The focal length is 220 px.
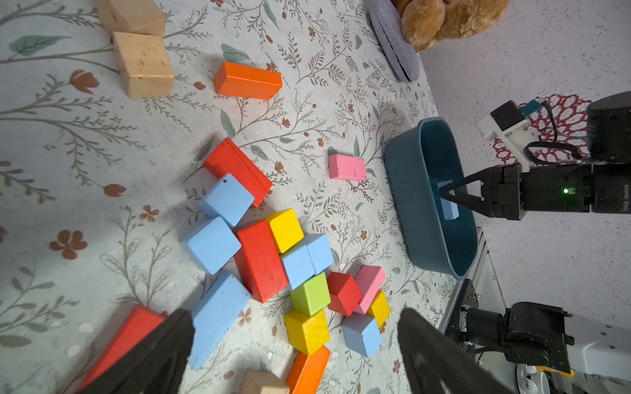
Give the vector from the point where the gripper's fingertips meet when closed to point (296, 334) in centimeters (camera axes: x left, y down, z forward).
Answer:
(0.3, 7.5, 11.6)

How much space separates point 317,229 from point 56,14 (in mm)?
271

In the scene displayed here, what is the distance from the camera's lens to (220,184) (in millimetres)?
176

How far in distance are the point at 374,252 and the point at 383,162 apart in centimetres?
15.1

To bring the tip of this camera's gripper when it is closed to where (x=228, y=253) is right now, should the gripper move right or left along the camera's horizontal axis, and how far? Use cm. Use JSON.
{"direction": "left", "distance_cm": 5.5}

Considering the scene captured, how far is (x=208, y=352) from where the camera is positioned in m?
0.168

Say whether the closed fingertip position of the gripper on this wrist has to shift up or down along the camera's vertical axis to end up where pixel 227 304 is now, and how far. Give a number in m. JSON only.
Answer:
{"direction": "down", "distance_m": 0.033}

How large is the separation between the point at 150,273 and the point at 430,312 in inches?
17.66

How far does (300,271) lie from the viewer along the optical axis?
208 millimetres

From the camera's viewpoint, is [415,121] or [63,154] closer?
[63,154]

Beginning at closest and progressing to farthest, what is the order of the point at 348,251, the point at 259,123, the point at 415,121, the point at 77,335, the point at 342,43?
the point at 77,335
the point at 259,123
the point at 348,251
the point at 342,43
the point at 415,121

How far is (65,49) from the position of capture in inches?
5.91

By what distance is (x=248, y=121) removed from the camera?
0.766 feet

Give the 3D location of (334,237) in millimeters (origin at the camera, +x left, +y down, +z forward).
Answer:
(-44, 51, 283)

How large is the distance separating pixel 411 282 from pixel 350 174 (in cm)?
22.0

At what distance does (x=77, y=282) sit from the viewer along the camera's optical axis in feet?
0.447

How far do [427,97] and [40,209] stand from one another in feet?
2.245

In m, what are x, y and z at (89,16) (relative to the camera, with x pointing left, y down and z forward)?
(0.156, -0.126, 0.164)

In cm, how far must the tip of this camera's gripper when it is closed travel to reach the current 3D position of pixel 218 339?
11.5

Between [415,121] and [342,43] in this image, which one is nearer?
[342,43]

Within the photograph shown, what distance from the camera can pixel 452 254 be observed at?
41.0 centimetres

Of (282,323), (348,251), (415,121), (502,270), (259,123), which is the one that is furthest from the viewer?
(502,270)

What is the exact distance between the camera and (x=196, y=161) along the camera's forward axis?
0.192m

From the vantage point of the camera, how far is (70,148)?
5.66 inches

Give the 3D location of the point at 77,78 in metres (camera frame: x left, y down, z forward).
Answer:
(0.154, -0.076, 0.152)

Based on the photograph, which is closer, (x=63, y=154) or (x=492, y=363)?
(x=63, y=154)

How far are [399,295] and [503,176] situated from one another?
21.8cm
